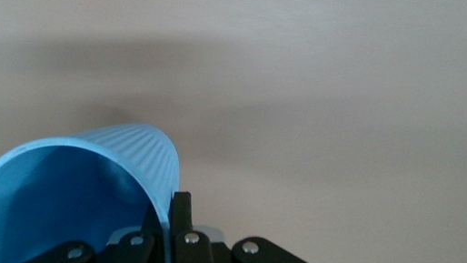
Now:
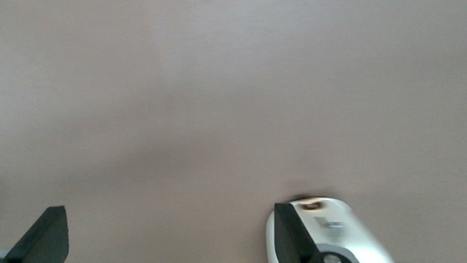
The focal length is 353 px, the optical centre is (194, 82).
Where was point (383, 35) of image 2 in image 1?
[436, 171]
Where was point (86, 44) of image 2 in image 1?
out of view
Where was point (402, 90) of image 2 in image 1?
out of view
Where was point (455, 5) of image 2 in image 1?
out of view
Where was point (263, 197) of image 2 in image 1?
out of view
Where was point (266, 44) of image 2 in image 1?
[232, 132]
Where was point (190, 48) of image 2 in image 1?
[98, 103]
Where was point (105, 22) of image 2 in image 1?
out of view
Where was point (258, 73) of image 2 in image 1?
[205, 176]
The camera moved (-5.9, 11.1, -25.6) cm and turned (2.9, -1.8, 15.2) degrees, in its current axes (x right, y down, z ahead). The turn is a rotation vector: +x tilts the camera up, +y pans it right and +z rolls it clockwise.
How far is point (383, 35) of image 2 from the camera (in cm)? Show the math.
Match in image 1: (436, 171)
Lens distortion: small
Corrected for the turn = (436, 171) rotated by (-2.9, 1.8, -15.2) degrees = (473, 122)
Shift in x = 473 − 383 = 90 px
Pixels from centre = 473 − 194 = 279 px
Depth = (focal length × move right − pixels from centre × move ahead) ÷ shift = (353 × (-5.9) − 279 × (-25.6)) ÷ 90 = (-2082.7 − (-7142.4)) ÷ 90 = 5059.7 ÷ 90 = 56.2 cm
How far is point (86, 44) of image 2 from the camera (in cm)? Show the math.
Match in image 1: out of view, so can't triangulate
Depth by eye ≈ 57.6 cm
